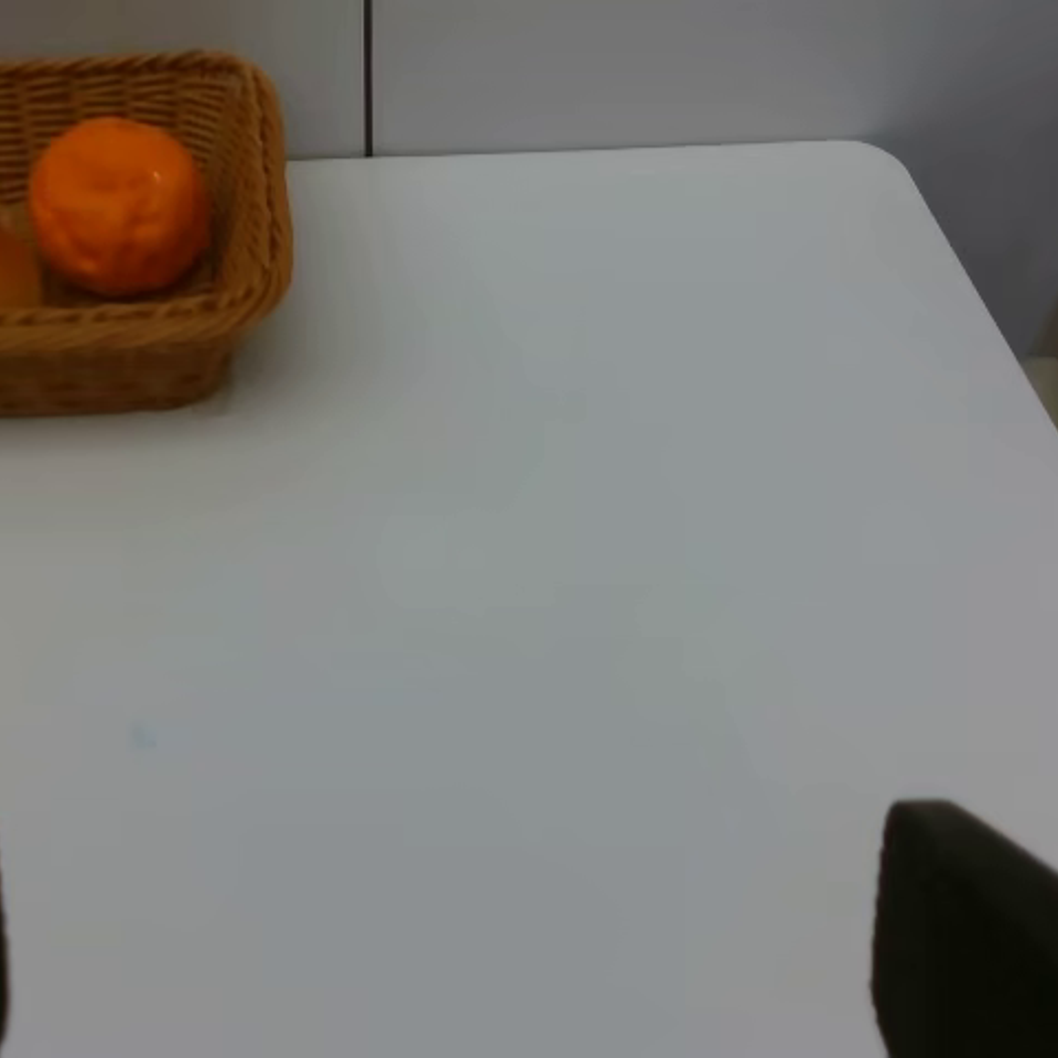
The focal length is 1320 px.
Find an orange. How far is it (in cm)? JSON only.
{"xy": [122, 208], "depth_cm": 53.2}
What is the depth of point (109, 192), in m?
0.53
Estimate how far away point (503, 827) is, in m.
0.42
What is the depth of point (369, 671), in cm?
45.7
